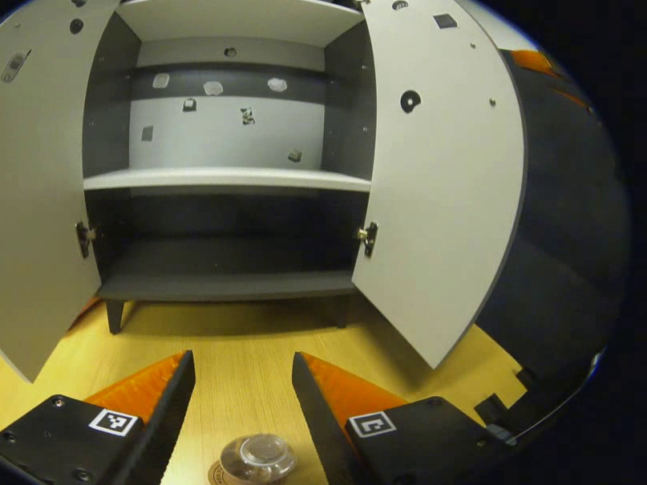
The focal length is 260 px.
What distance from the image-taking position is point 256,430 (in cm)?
23.1

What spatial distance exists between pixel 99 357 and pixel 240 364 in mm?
236

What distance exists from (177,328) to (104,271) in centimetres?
17.2

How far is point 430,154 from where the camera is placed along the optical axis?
280 mm

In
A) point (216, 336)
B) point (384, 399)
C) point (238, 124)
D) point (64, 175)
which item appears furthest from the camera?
point (238, 124)

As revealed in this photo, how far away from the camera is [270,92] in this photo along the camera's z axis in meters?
0.502

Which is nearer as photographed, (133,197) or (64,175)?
(64,175)

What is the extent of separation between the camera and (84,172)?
0.232 m

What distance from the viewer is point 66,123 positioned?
0.153 metres

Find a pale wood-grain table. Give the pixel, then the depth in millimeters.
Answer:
[241, 349], 366 millimeters

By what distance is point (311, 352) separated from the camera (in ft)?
1.275

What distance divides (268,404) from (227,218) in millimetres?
439

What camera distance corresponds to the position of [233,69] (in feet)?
1.464

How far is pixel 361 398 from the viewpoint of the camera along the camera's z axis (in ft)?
0.315

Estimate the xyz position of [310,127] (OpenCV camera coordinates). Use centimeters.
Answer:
(-1.4, -31.4, 57.0)

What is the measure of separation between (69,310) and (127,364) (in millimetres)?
156

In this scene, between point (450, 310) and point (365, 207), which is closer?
point (450, 310)

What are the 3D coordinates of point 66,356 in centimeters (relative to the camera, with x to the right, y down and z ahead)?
(-39.5, 21.9, 21.5)
